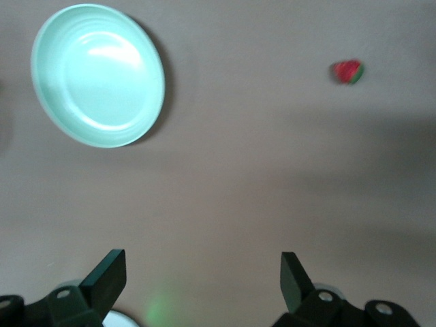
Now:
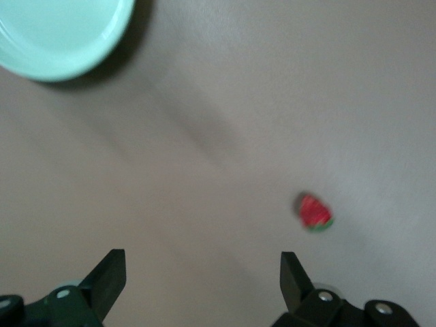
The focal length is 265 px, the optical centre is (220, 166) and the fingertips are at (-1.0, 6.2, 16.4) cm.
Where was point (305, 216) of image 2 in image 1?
[343, 77]
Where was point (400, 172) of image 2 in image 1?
out of view
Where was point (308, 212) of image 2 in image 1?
[342, 73]
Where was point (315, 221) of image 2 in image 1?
[350, 75]
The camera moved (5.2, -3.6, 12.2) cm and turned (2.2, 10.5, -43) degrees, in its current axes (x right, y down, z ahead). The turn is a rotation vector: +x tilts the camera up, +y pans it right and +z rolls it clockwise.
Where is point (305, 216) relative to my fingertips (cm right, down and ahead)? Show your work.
Match in image 1: (343, 77)
Lens distortion: small
With the camera's turn undone = (343, 77) rotated by (-2.2, -10.5, 43) degrees = (313, 176)
Disparity in y = 176 - 216 = -40 px
Pixels from centre = 176 - 166 = 10 px
Depth = (focal length * move down - pixels from centre * move ahead) / disparity = (265 * (-3.6) - 10 * 12.2) / (-40) = (-954 - 122) / (-40) = -1076 / (-40) = 26.9 cm
Right of the camera = (x - centre x) * depth / focal length = (305 - 220) * 26.9 / 265 = 8.6 cm
Down from the camera = (y - centre y) * depth / focal length = (216 - 166) * 26.9 / 265 = 5.1 cm
Offset = (right, down, depth) - fingertips = (8.6, 5.1, 26.9) - (-1.0, 6.2, 16.4) = (9.6, -1.1, 10.5) cm
Between the fingers? no
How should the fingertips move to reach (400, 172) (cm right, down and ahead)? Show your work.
Match in image 1: out of view, so can't triangulate
Depth ~ 26.0 cm
Right of the camera ~ 17.9 cm
Down from the camera ~ 0.6 cm
Offset = (right, down, depth) - fingertips = (17.9, 0.6, 26.0) - (-1.0, 6.2, 16.4) = (18.9, -5.6, 9.6) cm
Between the fingers? no
